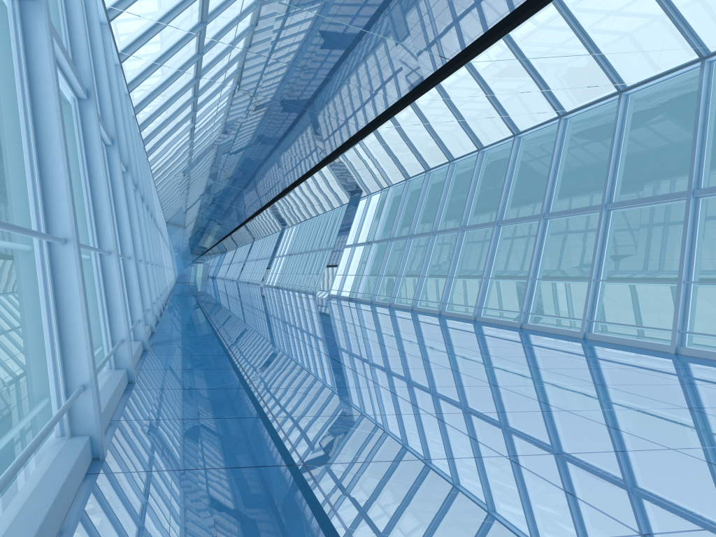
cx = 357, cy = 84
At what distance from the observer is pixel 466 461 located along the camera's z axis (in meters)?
2.84

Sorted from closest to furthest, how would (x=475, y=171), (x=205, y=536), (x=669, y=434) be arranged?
(x=205, y=536) < (x=669, y=434) < (x=475, y=171)

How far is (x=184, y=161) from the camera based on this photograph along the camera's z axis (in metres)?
19.3

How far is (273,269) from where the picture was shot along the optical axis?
1612 inches

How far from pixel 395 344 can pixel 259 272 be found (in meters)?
49.4

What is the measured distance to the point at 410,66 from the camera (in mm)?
8159

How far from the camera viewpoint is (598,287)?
1017 centimetres

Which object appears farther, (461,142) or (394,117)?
(461,142)

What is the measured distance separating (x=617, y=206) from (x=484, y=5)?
6.09 meters

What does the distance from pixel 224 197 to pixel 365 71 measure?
18.2 meters

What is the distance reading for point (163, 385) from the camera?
14.5ft

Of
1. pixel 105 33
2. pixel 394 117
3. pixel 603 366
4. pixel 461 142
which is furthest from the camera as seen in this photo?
pixel 461 142

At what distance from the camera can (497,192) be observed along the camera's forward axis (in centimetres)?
3929

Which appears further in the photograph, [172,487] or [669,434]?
[669,434]

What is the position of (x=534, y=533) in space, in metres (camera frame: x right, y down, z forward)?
(0.61, 1.55, 2.04)

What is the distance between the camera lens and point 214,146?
52.6 ft

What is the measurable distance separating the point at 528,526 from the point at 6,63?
27.7 meters

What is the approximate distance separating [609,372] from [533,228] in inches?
1357

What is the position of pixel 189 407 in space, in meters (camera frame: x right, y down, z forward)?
(-1.06, 2.04, 3.73)

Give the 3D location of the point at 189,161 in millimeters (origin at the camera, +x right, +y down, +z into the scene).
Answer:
(-5447, 2511, 19096)

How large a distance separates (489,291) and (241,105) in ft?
92.1

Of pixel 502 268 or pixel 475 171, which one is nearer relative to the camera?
pixel 475 171

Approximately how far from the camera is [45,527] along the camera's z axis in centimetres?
178
